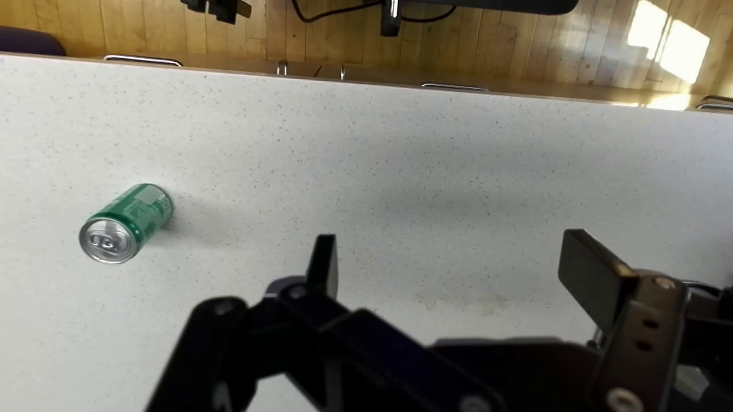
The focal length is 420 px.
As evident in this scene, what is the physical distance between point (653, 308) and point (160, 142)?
513mm

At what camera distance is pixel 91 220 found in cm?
43.5

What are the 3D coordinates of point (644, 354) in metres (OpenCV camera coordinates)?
(0.055, 0.030, 0.084)

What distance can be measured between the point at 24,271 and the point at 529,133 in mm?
667

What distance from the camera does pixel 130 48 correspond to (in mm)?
1210

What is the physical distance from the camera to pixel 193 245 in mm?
546

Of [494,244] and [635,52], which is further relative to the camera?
[635,52]

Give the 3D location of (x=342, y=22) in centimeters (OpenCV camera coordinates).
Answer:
(-7.8, -53.1, 121.3)

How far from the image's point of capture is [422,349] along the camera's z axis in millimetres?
86

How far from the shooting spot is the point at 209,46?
4.003 ft

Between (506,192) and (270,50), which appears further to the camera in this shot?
(270,50)

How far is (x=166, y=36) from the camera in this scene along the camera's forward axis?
3.955 ft

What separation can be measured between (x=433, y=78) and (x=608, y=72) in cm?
54.4

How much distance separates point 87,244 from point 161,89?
185mm

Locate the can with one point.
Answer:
(128, 220)

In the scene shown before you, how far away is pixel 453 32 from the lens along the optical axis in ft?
4.044

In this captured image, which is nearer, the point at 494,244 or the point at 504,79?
the point at 494,244

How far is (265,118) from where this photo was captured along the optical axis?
0.490m
